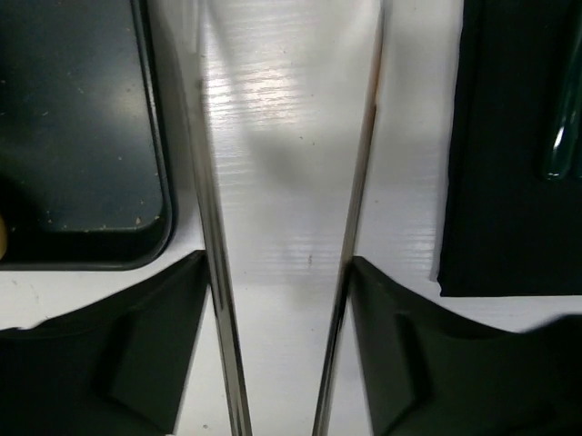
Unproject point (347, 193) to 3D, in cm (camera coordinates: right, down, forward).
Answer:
(3.2, -1.6, 20.0)

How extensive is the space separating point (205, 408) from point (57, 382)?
0.236m

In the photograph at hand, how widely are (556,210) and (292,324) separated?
16.3 cm

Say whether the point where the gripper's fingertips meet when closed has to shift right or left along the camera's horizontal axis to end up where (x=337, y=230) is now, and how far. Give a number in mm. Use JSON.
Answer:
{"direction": "right", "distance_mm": 33}

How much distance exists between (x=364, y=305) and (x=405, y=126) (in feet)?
0.352

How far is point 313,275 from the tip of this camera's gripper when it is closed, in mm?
74

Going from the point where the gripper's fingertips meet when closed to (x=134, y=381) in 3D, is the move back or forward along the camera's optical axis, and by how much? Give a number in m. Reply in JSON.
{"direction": "back", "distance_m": 0.065}

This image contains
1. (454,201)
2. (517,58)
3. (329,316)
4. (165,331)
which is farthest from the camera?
(329,316)

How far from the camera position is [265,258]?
217mm

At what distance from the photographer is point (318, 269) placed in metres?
0.217

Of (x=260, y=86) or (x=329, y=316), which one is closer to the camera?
(x=260, y=86)

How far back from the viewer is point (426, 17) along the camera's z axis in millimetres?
167

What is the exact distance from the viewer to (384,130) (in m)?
0.187

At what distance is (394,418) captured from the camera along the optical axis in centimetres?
8.5

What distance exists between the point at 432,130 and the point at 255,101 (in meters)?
0.093

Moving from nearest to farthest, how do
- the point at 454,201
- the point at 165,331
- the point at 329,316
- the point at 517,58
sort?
the point at 165,331 < the point at 517,58 < the point at 454,201 < the point at 329,316

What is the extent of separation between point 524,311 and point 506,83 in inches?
5.40

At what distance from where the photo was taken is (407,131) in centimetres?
18.6

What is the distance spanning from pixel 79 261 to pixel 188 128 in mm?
98

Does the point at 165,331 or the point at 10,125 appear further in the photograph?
the point at 10,125

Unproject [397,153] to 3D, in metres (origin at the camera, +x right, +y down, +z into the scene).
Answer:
(0.057, -0.036, 0.190)

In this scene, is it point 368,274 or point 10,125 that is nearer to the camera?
point 368,274

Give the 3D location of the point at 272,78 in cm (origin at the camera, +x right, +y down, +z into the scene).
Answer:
(-1.0, -7.3, 18.2)

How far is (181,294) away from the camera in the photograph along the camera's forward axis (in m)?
0.119

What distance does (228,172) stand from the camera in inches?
7.90

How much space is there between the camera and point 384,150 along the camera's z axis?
19.0cm

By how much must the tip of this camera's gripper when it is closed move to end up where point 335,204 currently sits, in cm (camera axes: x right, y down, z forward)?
(3.1, -2.6, 5.3)
